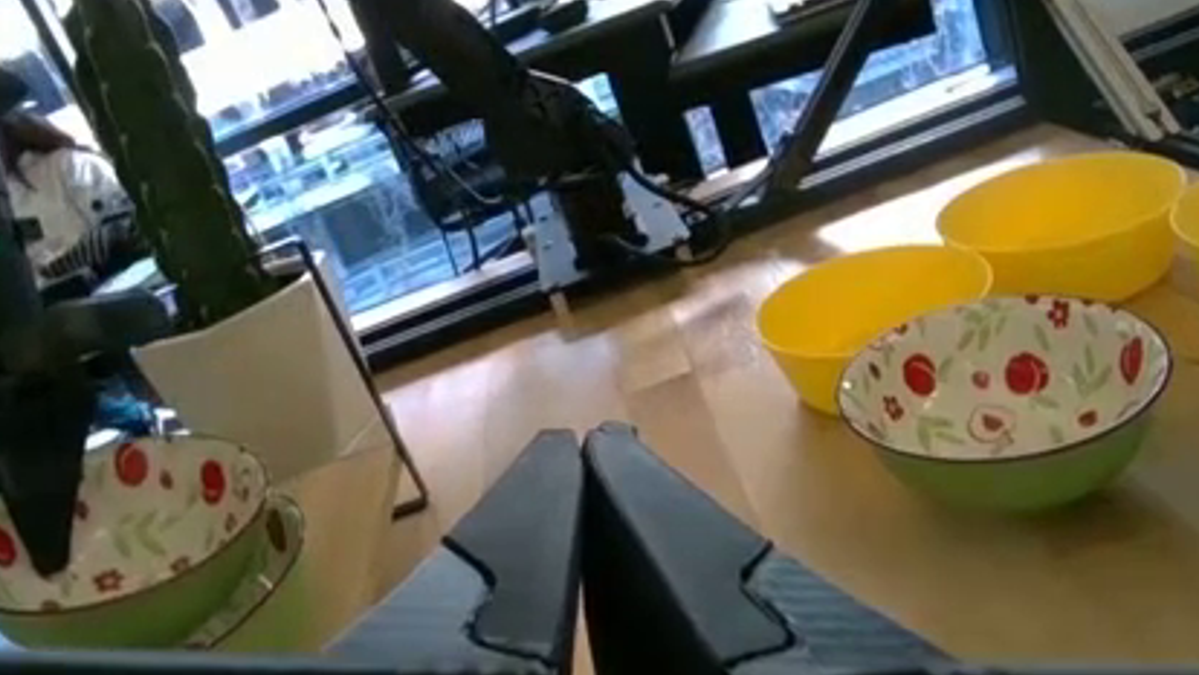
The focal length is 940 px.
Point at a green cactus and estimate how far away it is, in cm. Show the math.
Position in the image: (152, 131)
Opposite edges: (110, 153), (198, 114)
Apparent size = sqrt((198 - 110)^2 + (153 - 114)^2) = 96 px
Actual size: about 5.7 cm
Depth = focal length * actual size / apparent size = 940 * 5.7 / 96 = 55.8 cm
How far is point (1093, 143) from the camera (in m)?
0.656
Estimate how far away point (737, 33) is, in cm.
113.1
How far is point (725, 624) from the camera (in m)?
0.061
